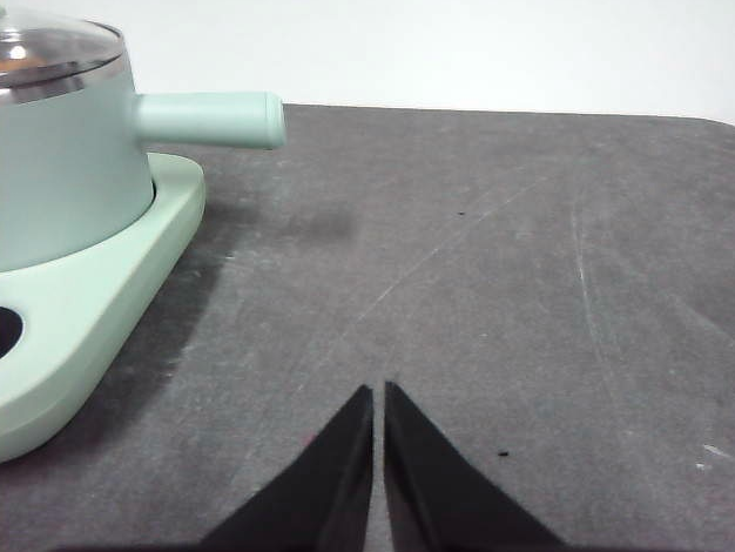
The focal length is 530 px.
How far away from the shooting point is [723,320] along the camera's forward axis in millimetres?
336

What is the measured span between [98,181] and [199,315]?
9.5 centimetres

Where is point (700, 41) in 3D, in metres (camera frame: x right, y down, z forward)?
(0.400, -0.282, 0.630)

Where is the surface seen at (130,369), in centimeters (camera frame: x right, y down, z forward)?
(-12.7, 5.0, 28.8)

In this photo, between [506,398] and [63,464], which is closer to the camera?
[63,464]

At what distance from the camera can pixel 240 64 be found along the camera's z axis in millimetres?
669

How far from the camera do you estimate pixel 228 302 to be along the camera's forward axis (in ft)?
1.11

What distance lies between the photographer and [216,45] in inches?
25.93

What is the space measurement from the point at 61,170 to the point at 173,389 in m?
0.12

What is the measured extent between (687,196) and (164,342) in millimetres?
464

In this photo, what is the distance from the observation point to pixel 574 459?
0.25 meters

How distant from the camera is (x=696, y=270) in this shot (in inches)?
15.10

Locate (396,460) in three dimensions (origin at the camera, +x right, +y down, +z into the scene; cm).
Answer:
(0.5, 3.4, 9.7)

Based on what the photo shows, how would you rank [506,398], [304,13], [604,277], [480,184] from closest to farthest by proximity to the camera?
[506,398] → [604,277] → [480,184] → [304,13]

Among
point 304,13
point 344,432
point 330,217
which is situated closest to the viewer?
point 344,432

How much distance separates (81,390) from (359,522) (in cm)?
18.1

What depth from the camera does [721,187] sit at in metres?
0.51

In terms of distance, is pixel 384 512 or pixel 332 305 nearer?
pixel 384 512

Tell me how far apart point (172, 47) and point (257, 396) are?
1.809ft

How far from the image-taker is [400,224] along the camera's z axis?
16.98 inches

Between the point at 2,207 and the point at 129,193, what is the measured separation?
6.5 cm

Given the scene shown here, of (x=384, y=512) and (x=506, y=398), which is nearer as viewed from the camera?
(x=384, y=512)

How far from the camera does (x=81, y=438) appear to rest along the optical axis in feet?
0.82
